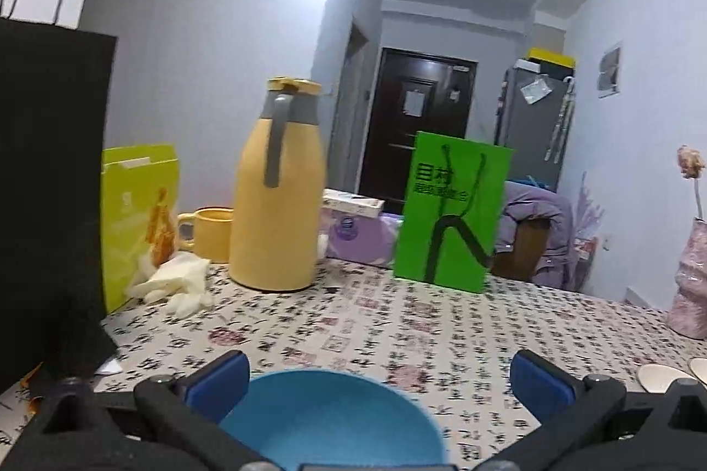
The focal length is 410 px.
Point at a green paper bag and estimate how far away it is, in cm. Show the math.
Pixel: (452, 212)
Opposite edges: (403, 204), (499, 221)
Span in pixels = √((499 - 403)² + (221 - 204)²) = 97 px
Actual span ≈ 17.8 cm
Depth = focal length × actual span / span in pixels = 410 × 17.8 / 97 = 75.2 cm
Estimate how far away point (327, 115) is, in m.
3.505
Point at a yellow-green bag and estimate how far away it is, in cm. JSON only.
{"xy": [137, 217], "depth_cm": 47.2}
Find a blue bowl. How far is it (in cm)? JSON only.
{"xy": [328, 417], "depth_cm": 29.5}
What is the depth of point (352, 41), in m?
3.851
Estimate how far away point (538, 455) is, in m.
0.062
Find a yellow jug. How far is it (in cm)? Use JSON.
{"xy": [279, 196], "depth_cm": 56.1}
